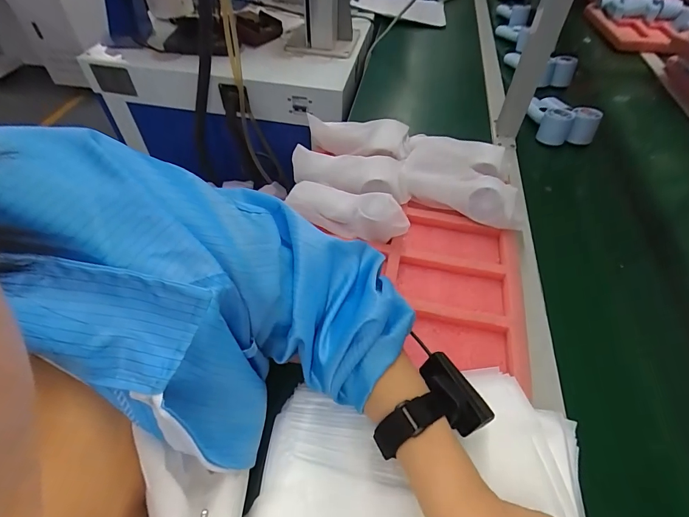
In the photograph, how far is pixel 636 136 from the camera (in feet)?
2.869

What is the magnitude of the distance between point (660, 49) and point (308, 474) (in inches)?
45.82

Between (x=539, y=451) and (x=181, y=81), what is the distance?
95.0 centimetres

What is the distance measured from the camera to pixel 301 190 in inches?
20.92

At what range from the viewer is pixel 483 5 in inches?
41.92

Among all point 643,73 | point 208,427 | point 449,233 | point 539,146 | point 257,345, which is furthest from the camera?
point 643,73

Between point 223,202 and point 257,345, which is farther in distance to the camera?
point 257,345

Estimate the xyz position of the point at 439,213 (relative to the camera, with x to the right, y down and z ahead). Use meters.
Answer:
(0.141, -0.067, 0.541)

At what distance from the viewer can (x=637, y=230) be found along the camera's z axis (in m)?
0.967

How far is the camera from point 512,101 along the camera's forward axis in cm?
64.1

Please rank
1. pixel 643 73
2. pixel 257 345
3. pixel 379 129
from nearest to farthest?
pixel 257 345
pixel 379 129
pixel 643 73

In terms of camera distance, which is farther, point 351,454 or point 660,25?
point 660,25

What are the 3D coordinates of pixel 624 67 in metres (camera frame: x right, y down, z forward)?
(0.776, -0.529, 1.004)

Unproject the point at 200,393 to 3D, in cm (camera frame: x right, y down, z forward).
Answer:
(-9.6, 9.1, 24.8)

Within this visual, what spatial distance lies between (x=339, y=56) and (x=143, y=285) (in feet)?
2.636

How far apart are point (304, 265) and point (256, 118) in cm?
68.5

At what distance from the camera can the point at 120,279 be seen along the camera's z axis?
188mm

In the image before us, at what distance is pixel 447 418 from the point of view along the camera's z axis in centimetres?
30.8

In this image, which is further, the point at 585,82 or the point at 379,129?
the point at 585,82

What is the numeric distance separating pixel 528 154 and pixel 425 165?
0.292 meters

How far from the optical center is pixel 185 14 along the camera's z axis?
0.888 m

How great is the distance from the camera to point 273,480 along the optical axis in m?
0.325

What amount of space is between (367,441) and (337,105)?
0.697 meters
